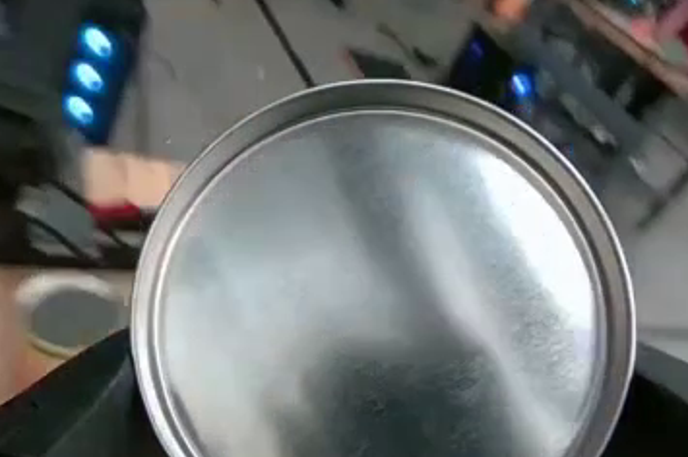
Question: how far r the fingers from the can
Answer: 1.7 centimetres

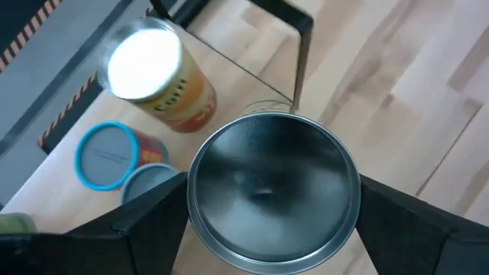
Question: how far r the fingers from the can at pixel 151,76
Answer: 12.6 centimetres

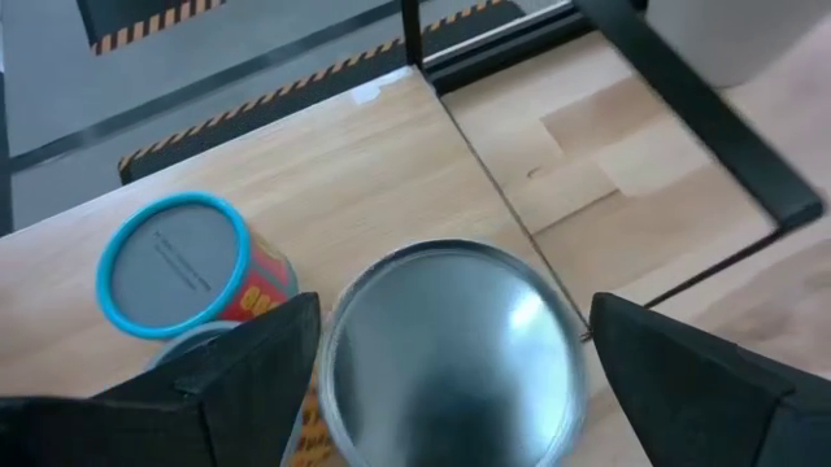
Question: how far r the fingers from the can at pixel 191,271
Answer: 12.0 centimetres

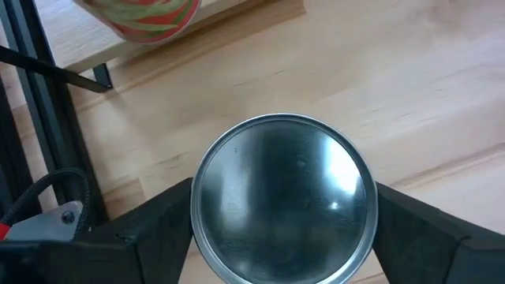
Question: how far r the fingers from the red-orange can
Answer: 11.2 centimetres

